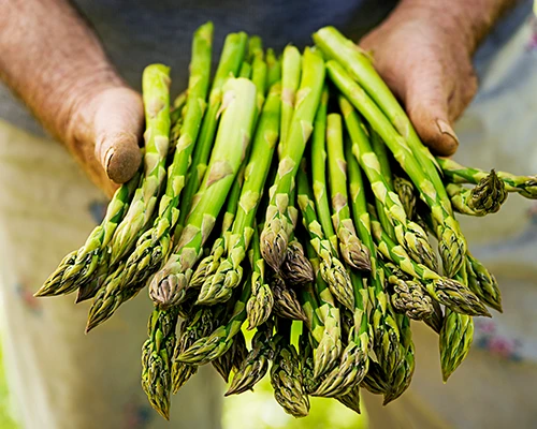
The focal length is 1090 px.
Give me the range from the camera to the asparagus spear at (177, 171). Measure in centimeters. 66.2
